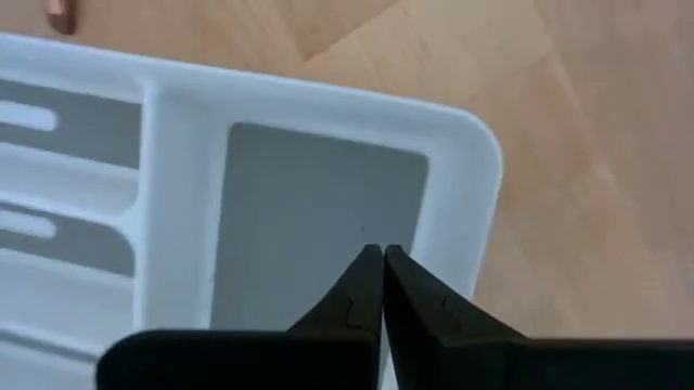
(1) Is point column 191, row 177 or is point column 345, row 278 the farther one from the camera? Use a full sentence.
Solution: Comparing point column 191, row 177 with point column 345, row 278, the object at greater depth is point column 191, row 177.
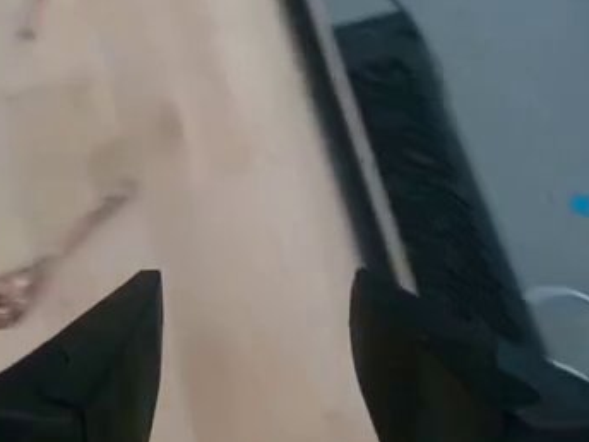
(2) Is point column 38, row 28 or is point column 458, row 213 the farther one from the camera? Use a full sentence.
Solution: Comparing point column 38, row 28 with point column 458, row 213, the object at greater depth is point column 458, row 213.
